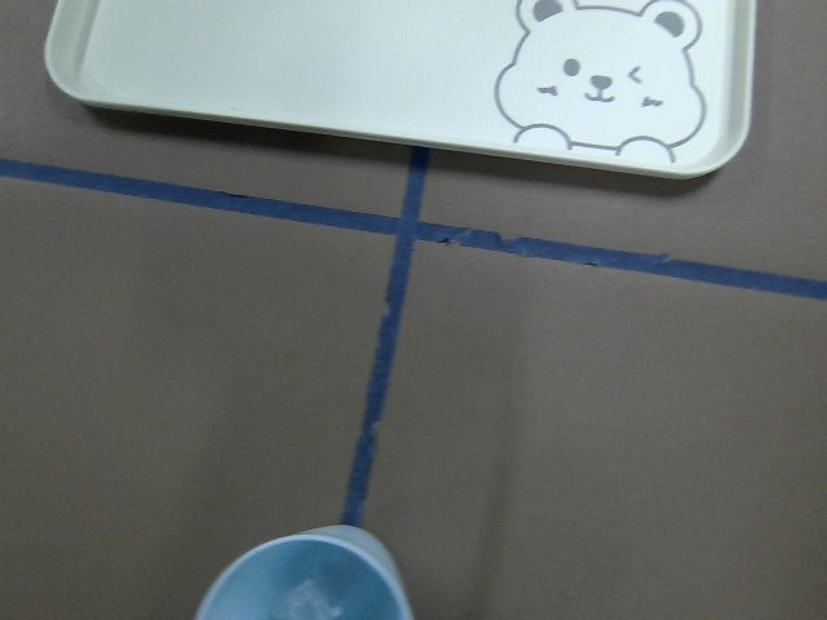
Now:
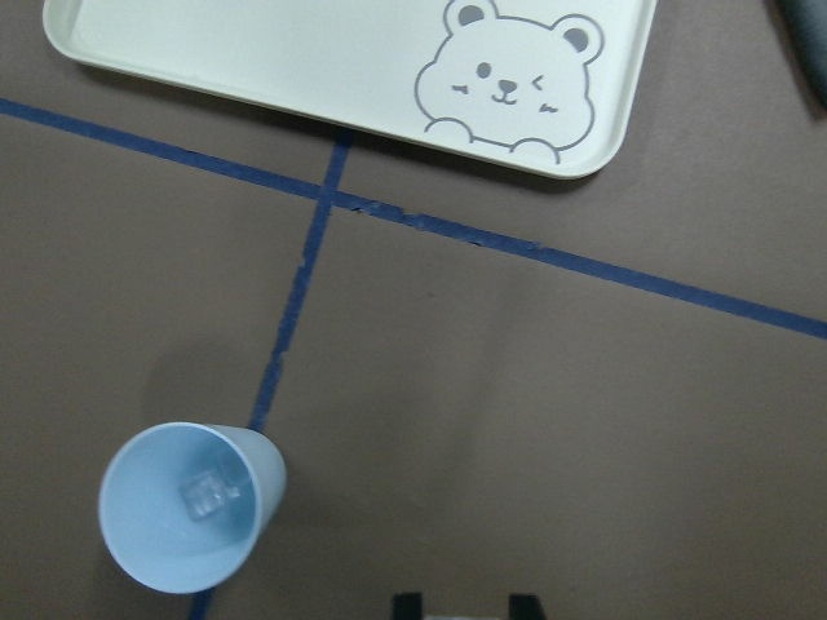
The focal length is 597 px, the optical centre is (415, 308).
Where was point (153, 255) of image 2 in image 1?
[203, 321]
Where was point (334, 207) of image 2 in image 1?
[417, 241]
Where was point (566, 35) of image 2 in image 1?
[658, 20]
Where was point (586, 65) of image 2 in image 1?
[685, 50]
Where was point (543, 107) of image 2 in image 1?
[646, 101]
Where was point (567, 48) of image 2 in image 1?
[662, 34]
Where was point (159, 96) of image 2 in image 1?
[191, 134]
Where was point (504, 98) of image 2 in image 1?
[600, 96]
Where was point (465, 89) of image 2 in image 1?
[554, 90]
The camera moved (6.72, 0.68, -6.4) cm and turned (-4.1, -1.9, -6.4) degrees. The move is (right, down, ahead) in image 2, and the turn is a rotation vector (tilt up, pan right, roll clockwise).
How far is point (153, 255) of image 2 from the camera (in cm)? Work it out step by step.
Match in image 1: (203, 321)
Lens distortion: small
Corrected for the turn = (203, 321) rotated by (4.1, 1.9, 6.4) degrees = (227, 256)
Disparity in x = 227 − 153 = 74 px
Pixels from centre = 227 − 415 = -188 px
Depth = (focal length × move right − pixels from centre × move ahead) ÷ disparity = (597 × 6.72 − (-188) × (-6.4)) ÷ 74 = (4011.84 − 1203.2) ÷ 74 = 2808.64 ÷ 74 = 38.0 cm
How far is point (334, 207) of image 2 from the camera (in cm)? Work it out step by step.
Match in image 1: (417, 241)
Lens distortion: small
Corrected for the turn = (417, 241) rotated by (4.1, 1.9, 6.4) degrees = (447, 199)
Disparity in x = 447 − 334 = 113 px
Pixels from centre = 447 − 415 = 32 px
Depth = (focal length × move right − pixels from centre × move ahead) ÷ disparity = (597 × 6.72 − 32 × (-6.4)) ÷ 113 = (4011.84 − (-204.8)) ÷ 113 = 4216.64 ÷ 113 = 37.3 cm
